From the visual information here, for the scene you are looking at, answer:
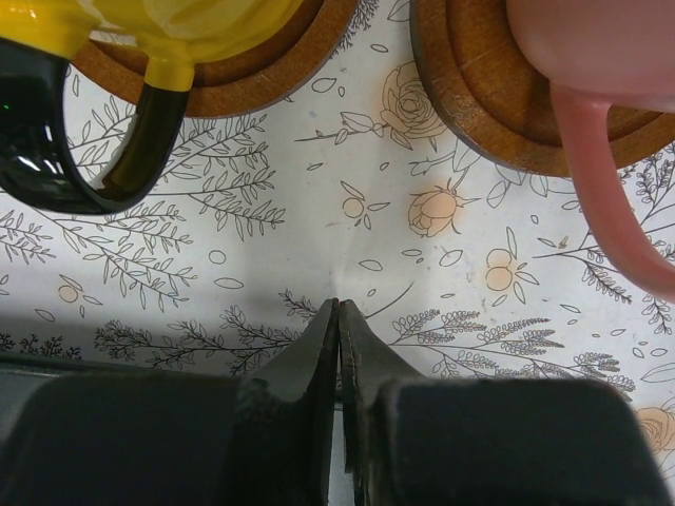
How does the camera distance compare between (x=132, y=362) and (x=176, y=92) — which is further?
(x=132, y=362)

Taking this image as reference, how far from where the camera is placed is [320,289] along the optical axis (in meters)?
0.162

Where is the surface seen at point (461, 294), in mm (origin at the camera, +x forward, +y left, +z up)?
(163, -48, -15)

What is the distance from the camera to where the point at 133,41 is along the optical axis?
0.094m

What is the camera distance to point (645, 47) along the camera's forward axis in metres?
0.074

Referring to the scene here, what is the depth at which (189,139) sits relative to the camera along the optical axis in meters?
0.146

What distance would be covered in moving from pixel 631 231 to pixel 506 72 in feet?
0.233

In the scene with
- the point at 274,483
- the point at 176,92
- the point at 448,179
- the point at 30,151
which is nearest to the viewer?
the point at 274,483

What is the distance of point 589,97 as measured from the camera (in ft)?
0.360

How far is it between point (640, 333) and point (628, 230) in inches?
4.28

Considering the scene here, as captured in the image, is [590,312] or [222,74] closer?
[222,74]

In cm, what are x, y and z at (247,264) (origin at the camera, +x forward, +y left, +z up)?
(15.9, 3.6, -0.2)

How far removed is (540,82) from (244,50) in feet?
0.311

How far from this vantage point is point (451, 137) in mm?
147

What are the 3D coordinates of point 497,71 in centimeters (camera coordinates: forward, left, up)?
(13.2, -5.0, 6.0)

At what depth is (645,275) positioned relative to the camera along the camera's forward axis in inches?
3.08

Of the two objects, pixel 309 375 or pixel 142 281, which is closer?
pixel 309 375

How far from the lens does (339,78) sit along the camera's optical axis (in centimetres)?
14.1

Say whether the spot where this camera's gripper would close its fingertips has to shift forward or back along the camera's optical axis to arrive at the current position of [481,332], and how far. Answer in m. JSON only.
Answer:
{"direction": "forward", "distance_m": 0.019}

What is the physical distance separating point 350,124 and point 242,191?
4.6 centimetres

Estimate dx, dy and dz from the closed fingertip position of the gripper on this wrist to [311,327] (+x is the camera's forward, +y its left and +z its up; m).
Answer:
(-0.037, 0.007, 0.000)

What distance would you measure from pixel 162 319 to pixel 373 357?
10.9 centimetres

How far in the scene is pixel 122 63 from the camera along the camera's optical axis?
12.9cm

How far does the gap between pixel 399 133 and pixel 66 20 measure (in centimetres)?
10.5

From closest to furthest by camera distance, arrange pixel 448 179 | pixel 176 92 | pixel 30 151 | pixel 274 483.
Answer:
1. pixel 274 483
2. pixel 30 151
3. pixel 176 92
4. pixel 448 179

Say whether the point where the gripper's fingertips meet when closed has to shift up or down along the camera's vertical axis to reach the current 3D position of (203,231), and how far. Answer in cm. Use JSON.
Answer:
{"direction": "up", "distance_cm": 2.9}

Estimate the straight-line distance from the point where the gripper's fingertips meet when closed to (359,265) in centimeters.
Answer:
2.0
